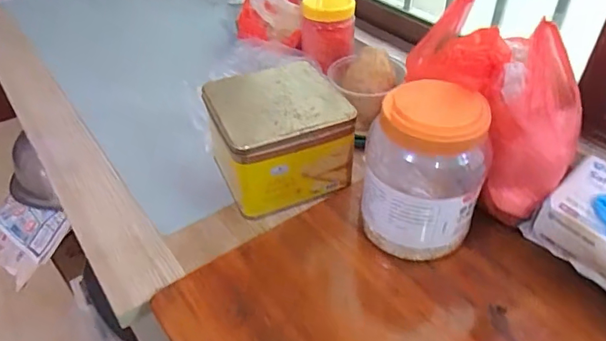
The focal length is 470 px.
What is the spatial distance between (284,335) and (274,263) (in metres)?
0.103

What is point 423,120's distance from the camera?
49.5cm

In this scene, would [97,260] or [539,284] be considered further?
[97,260]

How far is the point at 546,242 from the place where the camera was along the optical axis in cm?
57.5

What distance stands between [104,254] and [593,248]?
59.7cm

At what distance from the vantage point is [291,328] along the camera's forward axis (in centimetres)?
53.1

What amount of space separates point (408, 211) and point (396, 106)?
0.121 metres

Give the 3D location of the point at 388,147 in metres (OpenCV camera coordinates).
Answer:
(0.100, -0.027, 0.546)

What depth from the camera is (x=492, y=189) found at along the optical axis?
59.2cm

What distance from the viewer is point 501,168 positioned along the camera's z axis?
22.24 inches

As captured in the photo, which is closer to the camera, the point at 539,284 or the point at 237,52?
the point at 539,284

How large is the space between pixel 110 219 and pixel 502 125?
0.540m

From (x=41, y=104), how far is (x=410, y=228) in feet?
2.472

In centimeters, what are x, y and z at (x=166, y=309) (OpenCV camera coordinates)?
(-15.9, 16.2, 54.2)

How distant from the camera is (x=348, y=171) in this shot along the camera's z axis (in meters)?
0.679

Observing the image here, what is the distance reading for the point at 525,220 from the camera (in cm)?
60.1

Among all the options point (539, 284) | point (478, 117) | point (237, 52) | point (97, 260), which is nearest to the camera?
point (478, 117)

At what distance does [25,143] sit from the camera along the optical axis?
121.4 centimetres

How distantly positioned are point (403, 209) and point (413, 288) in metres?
0.103

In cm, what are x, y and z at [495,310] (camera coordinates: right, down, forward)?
(22.0, 16.0, 53.2)

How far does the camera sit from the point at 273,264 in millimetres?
598

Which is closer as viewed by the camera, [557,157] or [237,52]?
[557,157]

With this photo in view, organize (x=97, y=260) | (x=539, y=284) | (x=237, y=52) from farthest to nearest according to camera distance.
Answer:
(x=237, y=52), (x=97, y=260), (x=539, y=284)
